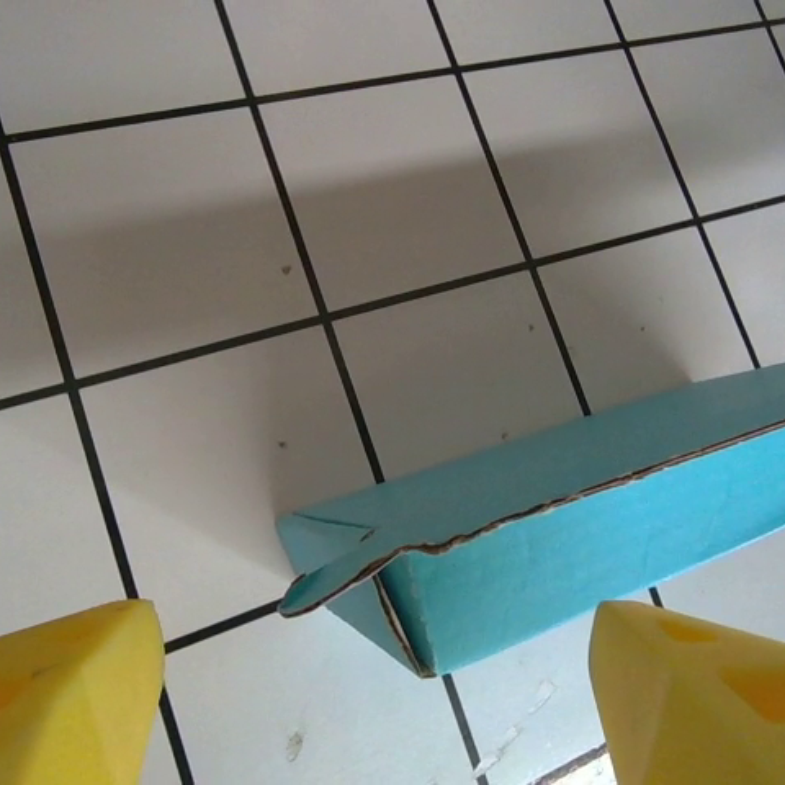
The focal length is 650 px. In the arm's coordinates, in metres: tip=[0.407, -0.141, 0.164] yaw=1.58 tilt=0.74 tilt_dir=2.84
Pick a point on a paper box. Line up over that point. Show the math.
Paper box: at (587, 530)
Spot straight below the gripper: (260, 582)
Gap right in the image ≈ 0.048 m
Gap up in the image ≈ 0.016 m
Image right, in the arm's axes = (cos(yaw), sin(yaw)) = (cos(1.58), sin(1.58)) = (-0.009, 1.000)
Image up, in the arm's axes = (-sin(yaw), cos(yaw)) = (-1.000, -0.009)
Move = gap right × image right + gap up × image up = 0.048 × (-0.009, 1.000) + 0.016 × (-1.000, -0.009) = (-0.016, 0.048) m
New position = tip + move = (0.407, -0.141) + (-0.016, 0.048) = (0.391, -0.093) m
Distance to move = √((-0.016)² + 0.048²) = 0.051 m
Already lined up (within 0.02 m)? 0.051 ≥ 0.02, so no
